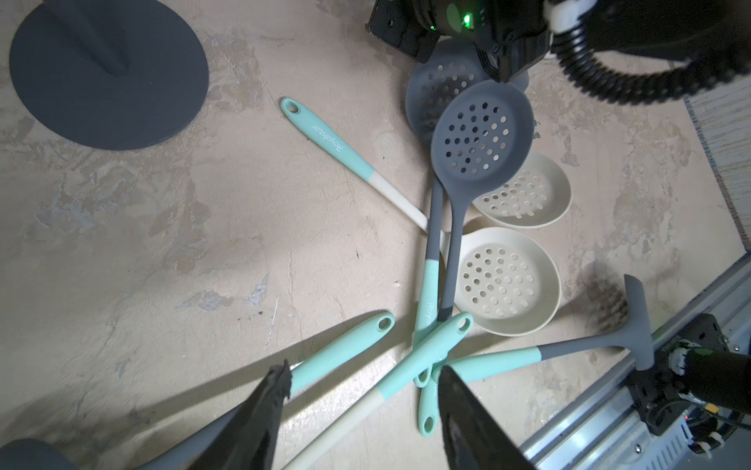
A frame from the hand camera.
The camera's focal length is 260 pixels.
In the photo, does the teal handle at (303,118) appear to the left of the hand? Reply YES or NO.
YES.
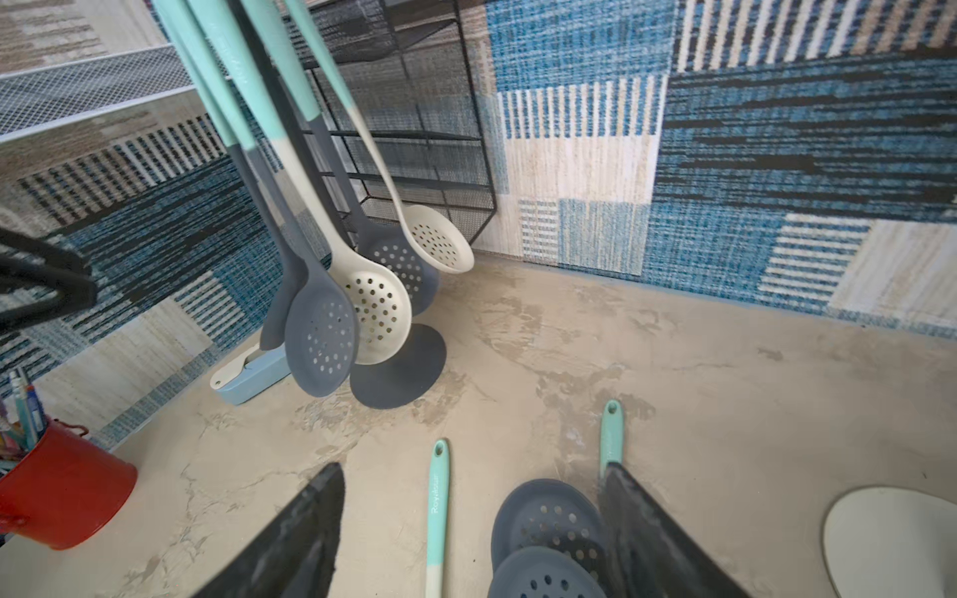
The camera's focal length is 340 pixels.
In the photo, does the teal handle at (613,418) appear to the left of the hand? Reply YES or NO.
NO.
